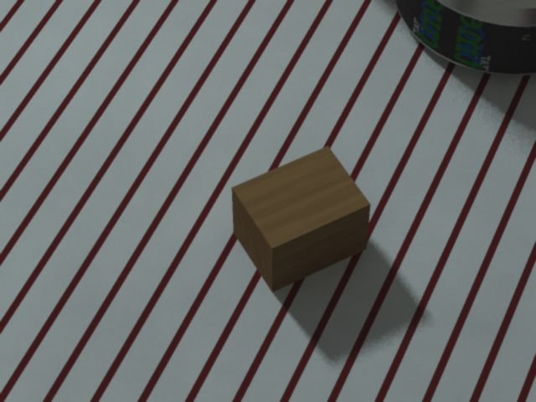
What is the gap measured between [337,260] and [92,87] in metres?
0.118

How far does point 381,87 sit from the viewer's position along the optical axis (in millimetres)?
532

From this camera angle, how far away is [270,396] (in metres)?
0.456

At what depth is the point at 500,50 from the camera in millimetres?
520

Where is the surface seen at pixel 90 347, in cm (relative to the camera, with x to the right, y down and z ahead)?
(-5.7, 4.8, 46.7)

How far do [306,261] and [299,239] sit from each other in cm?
1.5

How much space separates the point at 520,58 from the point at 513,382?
0.417 feet

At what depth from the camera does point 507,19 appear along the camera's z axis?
509 mm

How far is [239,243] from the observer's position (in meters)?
0.491

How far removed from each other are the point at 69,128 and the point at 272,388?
0.129 metres

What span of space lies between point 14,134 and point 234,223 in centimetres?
9.1

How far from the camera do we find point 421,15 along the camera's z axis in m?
0.530

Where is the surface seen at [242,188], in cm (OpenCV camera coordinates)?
(-0.8, -0.4, 47.2)

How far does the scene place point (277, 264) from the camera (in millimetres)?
467

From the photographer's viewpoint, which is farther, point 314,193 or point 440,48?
point 440,48

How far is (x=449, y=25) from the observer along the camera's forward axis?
52.1cm

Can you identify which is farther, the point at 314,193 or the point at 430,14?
the point at 430,14

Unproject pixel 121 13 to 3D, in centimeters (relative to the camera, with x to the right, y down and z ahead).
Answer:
(-5.6, -7.2, 55.5)

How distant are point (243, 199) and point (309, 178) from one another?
0.023m

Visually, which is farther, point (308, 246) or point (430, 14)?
point (430, 14)

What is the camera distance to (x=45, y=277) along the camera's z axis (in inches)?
19.01
